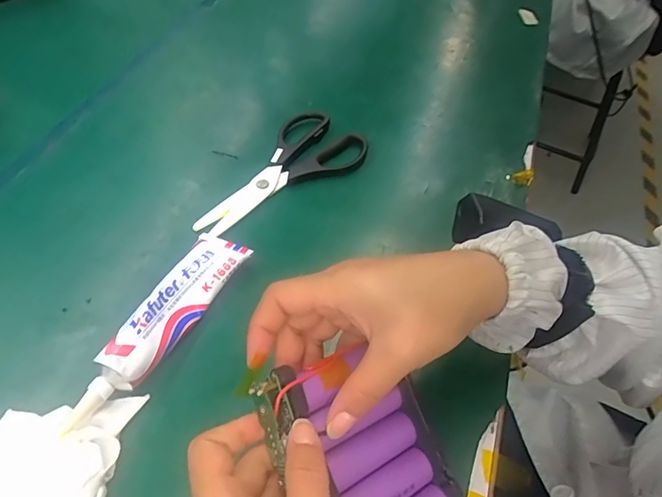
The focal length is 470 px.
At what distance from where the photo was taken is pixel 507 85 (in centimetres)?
56.4

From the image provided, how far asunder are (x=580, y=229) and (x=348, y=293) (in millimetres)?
1617

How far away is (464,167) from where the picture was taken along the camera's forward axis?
18.55 inches

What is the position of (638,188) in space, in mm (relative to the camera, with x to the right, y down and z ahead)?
(1045, -203, 1593)

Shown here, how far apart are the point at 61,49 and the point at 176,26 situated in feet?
0.465

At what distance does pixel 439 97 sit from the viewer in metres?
0.537

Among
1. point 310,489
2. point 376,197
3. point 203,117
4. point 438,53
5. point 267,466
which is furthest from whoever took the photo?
point 438,53

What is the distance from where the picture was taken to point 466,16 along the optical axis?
672 millimetres

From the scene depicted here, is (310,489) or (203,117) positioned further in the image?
(203,117)

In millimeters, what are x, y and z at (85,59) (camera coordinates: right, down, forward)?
(-286, -221, 547)

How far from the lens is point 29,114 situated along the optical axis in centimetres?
47.7

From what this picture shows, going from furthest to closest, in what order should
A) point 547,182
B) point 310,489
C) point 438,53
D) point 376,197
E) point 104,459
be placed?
point 547,182 > point 438,53 > point 376,197 > point 104,459 > point 310,489

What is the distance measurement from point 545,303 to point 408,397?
96mm

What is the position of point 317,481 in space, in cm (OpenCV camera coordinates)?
(-0.6, 10.2, 20.5)

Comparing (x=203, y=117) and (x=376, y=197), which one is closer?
(x=376, y=197)

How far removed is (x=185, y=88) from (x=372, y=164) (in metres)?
0.240

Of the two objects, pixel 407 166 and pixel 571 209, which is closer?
pixel 407 166

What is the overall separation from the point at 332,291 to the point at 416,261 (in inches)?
1.96

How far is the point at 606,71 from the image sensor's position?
1254 mm

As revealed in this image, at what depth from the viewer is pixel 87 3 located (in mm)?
624

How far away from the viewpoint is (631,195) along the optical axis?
5.232ft

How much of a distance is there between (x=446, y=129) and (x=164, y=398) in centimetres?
38.0

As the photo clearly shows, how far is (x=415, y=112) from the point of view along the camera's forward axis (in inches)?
20.40
